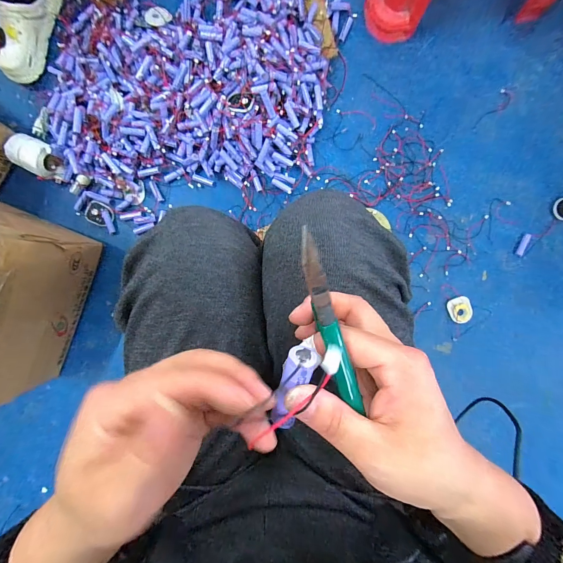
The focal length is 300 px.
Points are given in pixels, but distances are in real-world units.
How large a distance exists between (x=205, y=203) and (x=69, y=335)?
42.6 cm

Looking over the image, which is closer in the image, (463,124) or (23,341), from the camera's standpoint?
(23,341)

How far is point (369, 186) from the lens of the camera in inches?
27.07

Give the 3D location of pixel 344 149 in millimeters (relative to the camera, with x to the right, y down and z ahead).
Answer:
(144, -300, 688)

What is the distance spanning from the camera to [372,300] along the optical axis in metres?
0.245

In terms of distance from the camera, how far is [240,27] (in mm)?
625

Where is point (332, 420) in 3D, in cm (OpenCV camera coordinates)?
(2.4, 6.6, 14.3)

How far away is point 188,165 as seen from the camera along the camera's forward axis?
27.00 inches

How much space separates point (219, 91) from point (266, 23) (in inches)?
6.62

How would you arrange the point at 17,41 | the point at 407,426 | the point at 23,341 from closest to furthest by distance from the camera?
1. the point at 407,426
2. the point at 23,341
3. the point at 17,41

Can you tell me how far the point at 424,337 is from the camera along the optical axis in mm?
690

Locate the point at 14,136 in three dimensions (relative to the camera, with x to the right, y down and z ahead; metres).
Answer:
(-0.569, -0.309, 0.644)

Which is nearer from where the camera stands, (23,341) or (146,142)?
(23,341)

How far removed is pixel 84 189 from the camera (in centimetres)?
70.3

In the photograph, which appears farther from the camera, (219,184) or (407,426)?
(219,184)

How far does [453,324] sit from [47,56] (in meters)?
1.127

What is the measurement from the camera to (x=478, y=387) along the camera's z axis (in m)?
0.682

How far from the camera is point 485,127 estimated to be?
67.2 centimetres

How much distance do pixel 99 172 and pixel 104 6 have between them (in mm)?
368

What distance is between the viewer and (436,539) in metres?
0.186

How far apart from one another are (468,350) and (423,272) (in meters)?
0.202

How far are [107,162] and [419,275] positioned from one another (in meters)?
0.738

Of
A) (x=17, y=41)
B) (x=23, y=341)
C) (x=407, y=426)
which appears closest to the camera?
(x=407, y=426)
